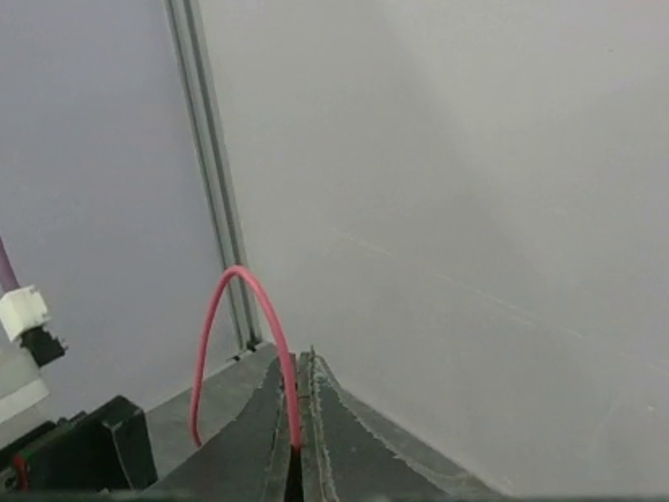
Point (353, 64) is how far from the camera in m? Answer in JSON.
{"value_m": 0.691}
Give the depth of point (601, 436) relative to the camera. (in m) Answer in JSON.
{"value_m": 0.620}
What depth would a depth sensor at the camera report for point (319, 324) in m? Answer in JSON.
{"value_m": 0.927}
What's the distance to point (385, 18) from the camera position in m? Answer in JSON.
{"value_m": 0.636}
